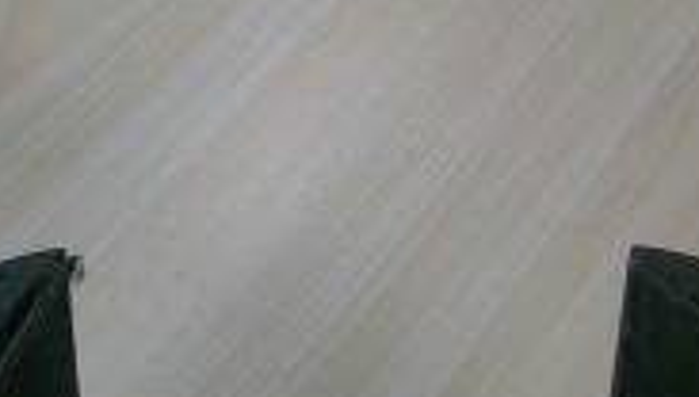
From the camera, how far is the spot at (383, 200)?
A. 5.9 centimeters
B. 20.3 centimeters
C. 11.0 centimeters
B
Tell me the distance between the spot at (215, 150) and the spot at (437, 82).
A. 1.4 centimeters
B. 6.0 centimeters
C. 12.1 centimeters
D. 2.9 centimeters
B
How far is the spot at (383, 200) to the spot at (513, 40)?
A. 9.9 centimeters
B. 16.5 centimeters
C. 5.9 centimeters
D. 27.6 centimeters
C
Give the depth of the spot at (131, 364) relative to the camera.
A. 10.2 centimeters
B. 18.0 centimeters
B
If you stretched a string from the spot at (131, 364) straight to the spot at (517, 238), how long would it be?
A. 19.6 centimeters
B. 4.6 centimeters
C. 40.6 centimeters
D. 9.5 centimeters
D
Is the spot at (215, 150) at less than 26 centimeters from the camera?
A. No
B. Yes
B
